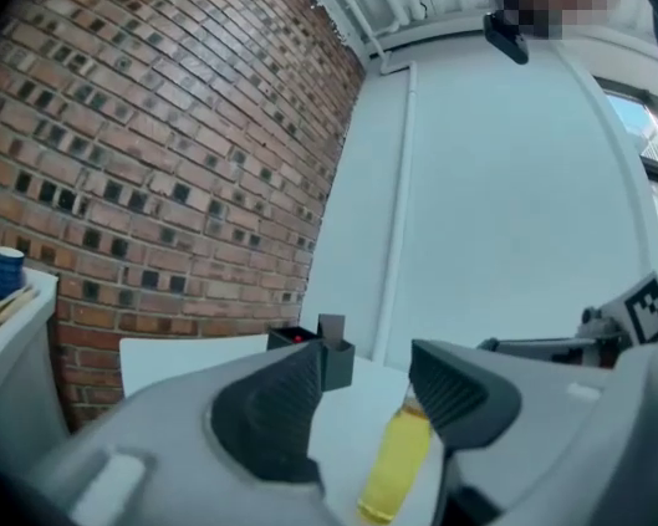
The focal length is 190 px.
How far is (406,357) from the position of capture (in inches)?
20.89

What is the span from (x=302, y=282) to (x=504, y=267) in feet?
2.451

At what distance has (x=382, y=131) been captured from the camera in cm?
75.1

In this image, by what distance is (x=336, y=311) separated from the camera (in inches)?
28.08

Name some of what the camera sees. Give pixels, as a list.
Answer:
- bottle [399, 464]

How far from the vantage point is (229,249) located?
0.567 meters

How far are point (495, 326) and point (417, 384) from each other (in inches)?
20.97

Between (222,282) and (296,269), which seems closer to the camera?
(222,282)

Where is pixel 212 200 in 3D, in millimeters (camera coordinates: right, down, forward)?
(-347, -175, 500)

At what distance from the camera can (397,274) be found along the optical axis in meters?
0.590

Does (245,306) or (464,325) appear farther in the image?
(245,306)

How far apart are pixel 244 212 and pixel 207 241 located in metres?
0.151

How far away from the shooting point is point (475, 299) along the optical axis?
43.8 centimetres

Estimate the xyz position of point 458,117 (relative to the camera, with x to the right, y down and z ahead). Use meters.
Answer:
(0.517, -0.608, 0.530)

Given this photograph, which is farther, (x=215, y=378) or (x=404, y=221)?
(x=404, y=221)

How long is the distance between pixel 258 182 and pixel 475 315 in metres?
0.806

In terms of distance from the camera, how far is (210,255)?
1.725ft

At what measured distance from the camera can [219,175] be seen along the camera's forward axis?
0.499 meters
